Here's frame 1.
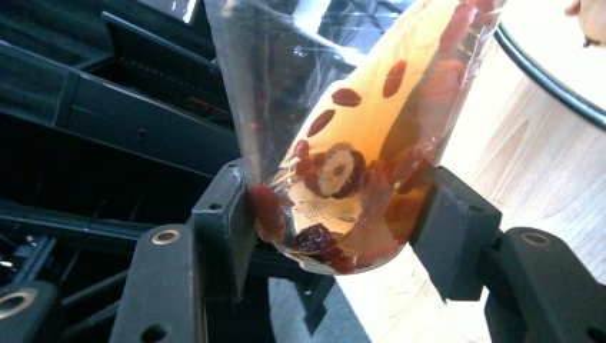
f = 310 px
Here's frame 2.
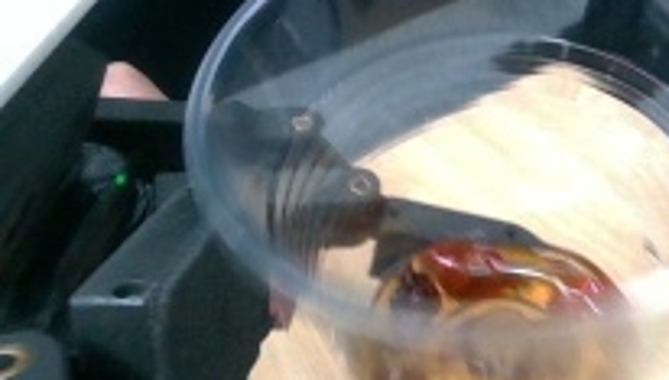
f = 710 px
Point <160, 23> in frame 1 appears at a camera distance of 1.61 m.
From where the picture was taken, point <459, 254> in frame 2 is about 0.15 m away.
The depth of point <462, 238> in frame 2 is 0.15 m.
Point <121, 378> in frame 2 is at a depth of 0.07 m.
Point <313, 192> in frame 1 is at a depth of 0.08 m.
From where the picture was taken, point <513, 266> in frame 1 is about 0.06 m away.
